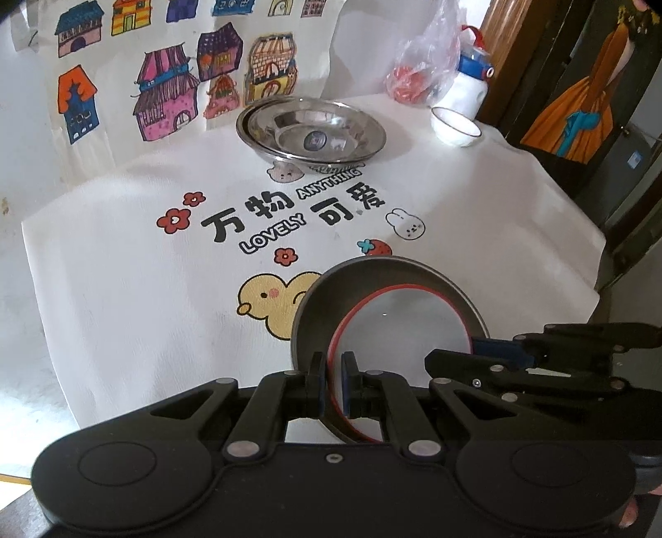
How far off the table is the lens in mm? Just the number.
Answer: 197
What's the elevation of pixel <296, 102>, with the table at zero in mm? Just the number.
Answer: 27
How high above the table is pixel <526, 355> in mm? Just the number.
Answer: 78
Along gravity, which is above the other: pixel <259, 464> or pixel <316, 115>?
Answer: pixel <259, 464>
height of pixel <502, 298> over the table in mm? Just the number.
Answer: 0
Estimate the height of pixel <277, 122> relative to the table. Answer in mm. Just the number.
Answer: 17
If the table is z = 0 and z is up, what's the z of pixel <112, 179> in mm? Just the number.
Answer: 0
